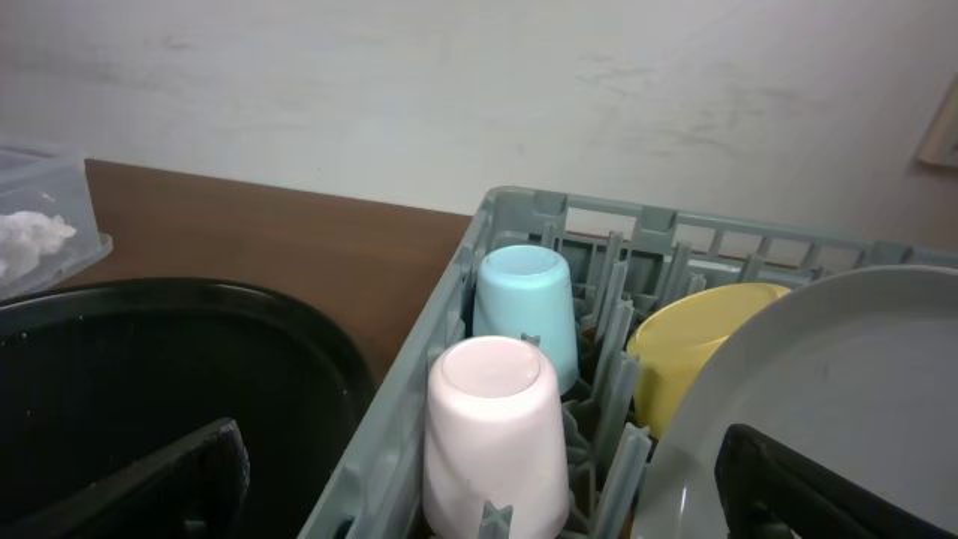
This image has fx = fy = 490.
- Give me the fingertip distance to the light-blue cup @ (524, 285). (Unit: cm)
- 19.5 cm
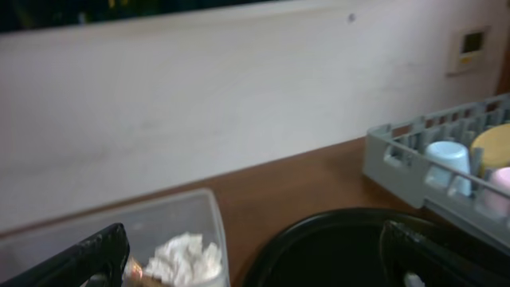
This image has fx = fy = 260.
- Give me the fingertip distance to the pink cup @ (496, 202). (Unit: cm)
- 40.8 cm
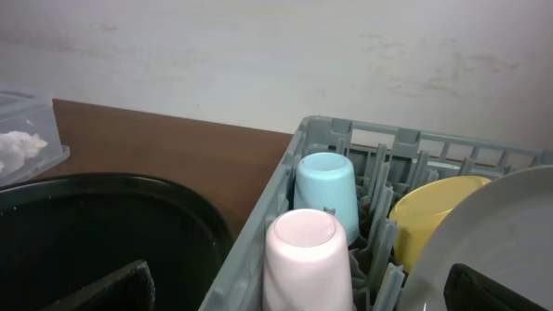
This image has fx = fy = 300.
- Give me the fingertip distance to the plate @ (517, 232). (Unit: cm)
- 17.4 cm
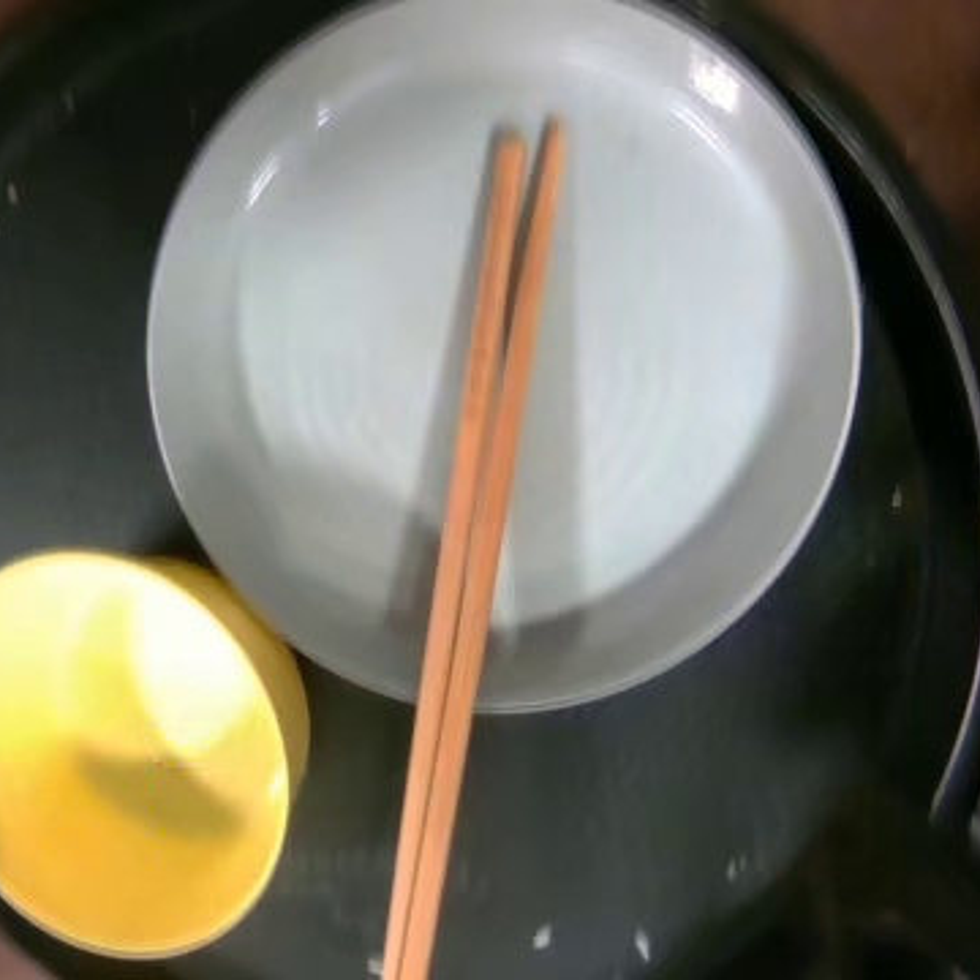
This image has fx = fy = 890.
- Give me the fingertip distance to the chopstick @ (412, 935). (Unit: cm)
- 17.0 cm
